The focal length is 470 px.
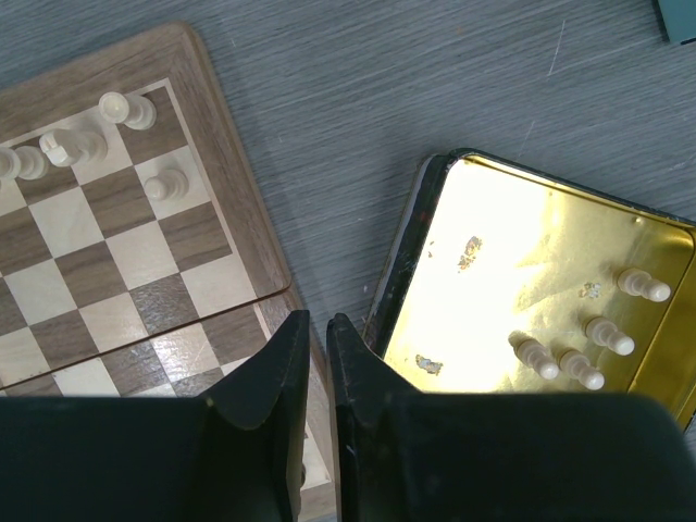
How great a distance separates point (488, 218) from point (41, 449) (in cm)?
26.4

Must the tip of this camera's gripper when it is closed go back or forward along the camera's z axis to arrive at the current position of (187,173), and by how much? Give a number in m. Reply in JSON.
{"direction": "forward", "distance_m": 0.088}

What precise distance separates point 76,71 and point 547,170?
10.00 inches

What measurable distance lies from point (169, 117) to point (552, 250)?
22.3cm

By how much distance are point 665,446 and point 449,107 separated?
0.251 meters

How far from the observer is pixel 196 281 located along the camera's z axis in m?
0.249

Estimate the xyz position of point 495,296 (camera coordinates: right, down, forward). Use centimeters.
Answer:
(8.7, 2.1, 28.3)

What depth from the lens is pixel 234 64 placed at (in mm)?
250

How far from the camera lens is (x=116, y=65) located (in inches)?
8.84

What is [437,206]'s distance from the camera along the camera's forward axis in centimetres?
21.7

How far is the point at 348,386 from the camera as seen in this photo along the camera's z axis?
3.34 inches

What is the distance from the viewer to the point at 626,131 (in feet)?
0.882

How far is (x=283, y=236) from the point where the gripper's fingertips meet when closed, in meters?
0.131

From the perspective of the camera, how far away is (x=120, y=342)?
0.833 ft

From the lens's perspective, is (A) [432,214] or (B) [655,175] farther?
(B) [655,175]

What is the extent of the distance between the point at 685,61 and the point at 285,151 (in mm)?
222

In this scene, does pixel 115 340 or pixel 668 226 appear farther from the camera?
pixel 668 226

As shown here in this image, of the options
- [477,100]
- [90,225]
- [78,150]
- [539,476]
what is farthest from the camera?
[477,100]

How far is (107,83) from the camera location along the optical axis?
22.6cm

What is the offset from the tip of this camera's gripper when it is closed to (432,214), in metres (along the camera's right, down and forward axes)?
(0.049, -0.041, 0.070)

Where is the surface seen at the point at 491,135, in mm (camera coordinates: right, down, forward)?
(79, -70, 266)

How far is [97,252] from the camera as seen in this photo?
9.56 inches

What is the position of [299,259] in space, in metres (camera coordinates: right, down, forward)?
(-0.029, -0.001, 0.276)

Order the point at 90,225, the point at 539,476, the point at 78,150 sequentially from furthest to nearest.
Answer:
the point at 90,225 → the point at 78,150 → the point at 539,476

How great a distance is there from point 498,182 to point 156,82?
0.188m

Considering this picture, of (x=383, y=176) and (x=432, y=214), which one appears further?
(x=383, y=176)

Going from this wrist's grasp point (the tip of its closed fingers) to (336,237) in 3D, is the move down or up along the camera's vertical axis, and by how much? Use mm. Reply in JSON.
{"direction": "up", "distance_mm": 33}
